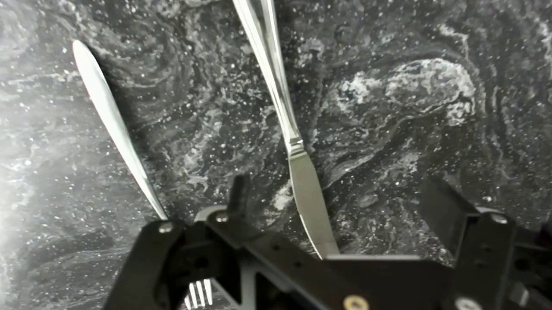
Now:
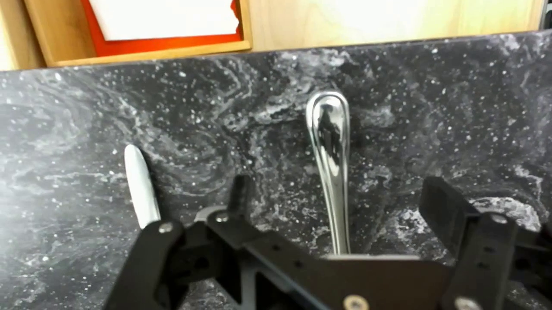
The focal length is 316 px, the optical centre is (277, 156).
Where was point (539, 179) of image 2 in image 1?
[465, 35]
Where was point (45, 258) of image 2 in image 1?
[27, 162]
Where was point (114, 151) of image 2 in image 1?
[65, 50]
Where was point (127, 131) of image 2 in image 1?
[71, 28]
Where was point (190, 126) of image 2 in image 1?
[128, 17]
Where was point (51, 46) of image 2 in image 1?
out of view
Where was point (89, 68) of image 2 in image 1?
out of view
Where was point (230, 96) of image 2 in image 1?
out of view
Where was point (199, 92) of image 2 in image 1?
out of view
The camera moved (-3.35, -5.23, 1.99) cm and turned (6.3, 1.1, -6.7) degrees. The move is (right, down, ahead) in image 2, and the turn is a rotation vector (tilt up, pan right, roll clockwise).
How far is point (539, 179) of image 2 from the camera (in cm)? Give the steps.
Same point in image 1: (465, 35)
Lens distortion: small
Corrected for the turn = (465, 35) rotated by (-6.3, -1.1, 6.7) degrees = (462, 96)
Parallax in y = 96 − 179 = -83 px
Pixels from centre = 96 − 156 = -60 px
Depth = (focal length × move down − pixels from centre × move ahead) / parallax = (316 × (-5.23) − (-60) × 1.99) / (-83) = (-1652.68 − (-119.4)) / (-83) = -1533.28 / (-83) = 18.5 cm
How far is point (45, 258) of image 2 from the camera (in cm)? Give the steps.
Same point in image 1: (27, 162)
Lens distortion: small
Corrected for the turn = (27, 162) rotated by (-6.3, -1.1, 6.7) degrees = (15, 167)
Parallax in y = 167 − 258 = -91 px
Pixels from centre = 167 − 156 = 11 px
Depth = (focal length × move down − pixels from centre × move ahead) / parallax = (316 × (-5.23) − 11 × 1.99) / (-91) = (-1652.68 − 21.89) / (-91) = -1674.57 / (-91) = 18.4 cm
